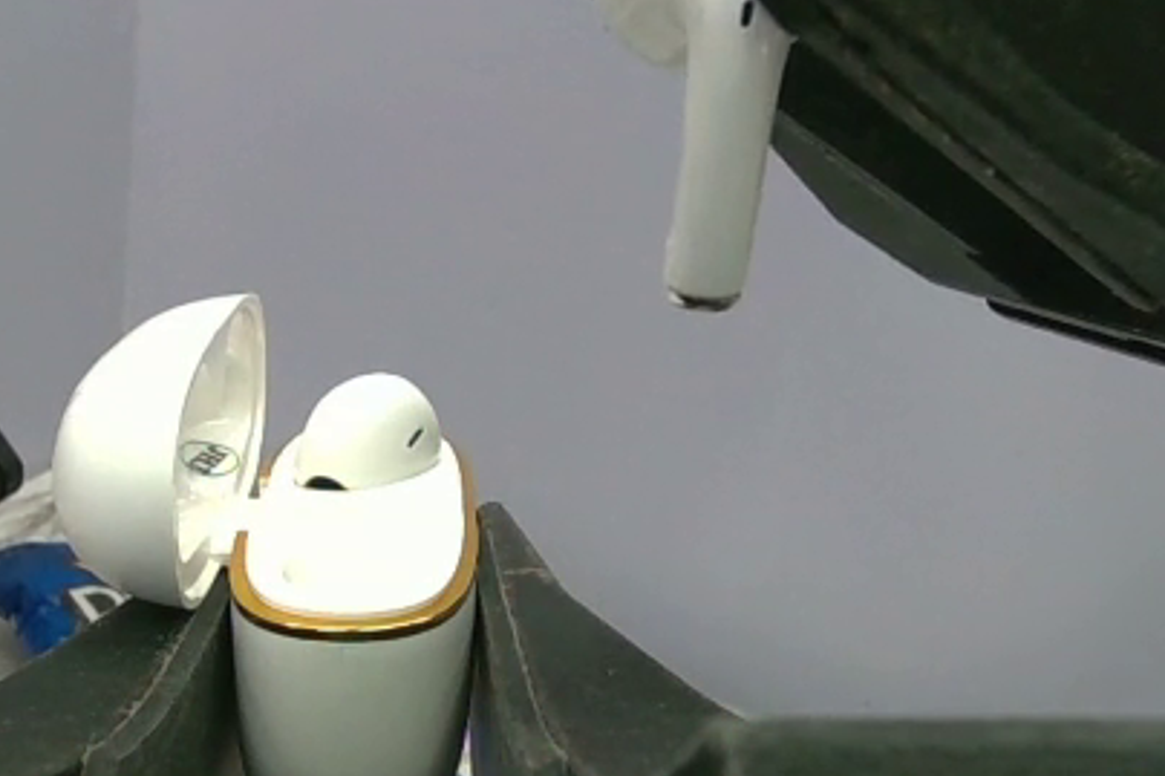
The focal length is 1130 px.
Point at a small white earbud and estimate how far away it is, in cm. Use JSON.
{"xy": [373, 434], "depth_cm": 12.1}
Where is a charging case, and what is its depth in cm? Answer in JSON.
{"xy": [347, 578], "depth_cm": 10.0}
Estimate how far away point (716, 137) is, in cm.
7.4
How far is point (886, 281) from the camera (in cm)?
64.7
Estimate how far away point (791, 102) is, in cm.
9.8
